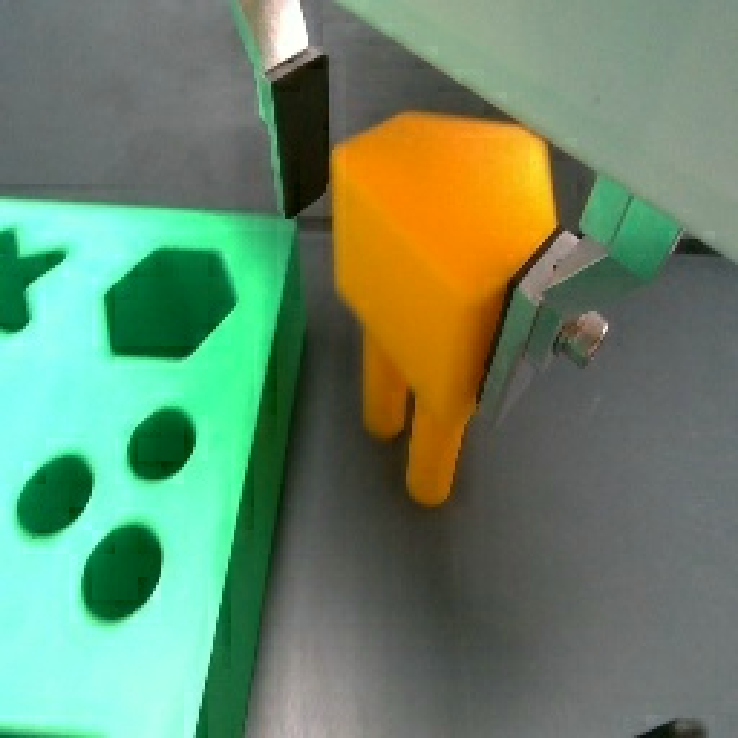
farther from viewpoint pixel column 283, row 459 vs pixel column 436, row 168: pixel column 283, row 459
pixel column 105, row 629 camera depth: 11.7 cm
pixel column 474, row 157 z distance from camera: 13.5 cm
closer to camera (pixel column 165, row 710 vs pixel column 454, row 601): pixel column 165, row 710
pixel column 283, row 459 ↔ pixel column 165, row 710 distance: 9.3 cm
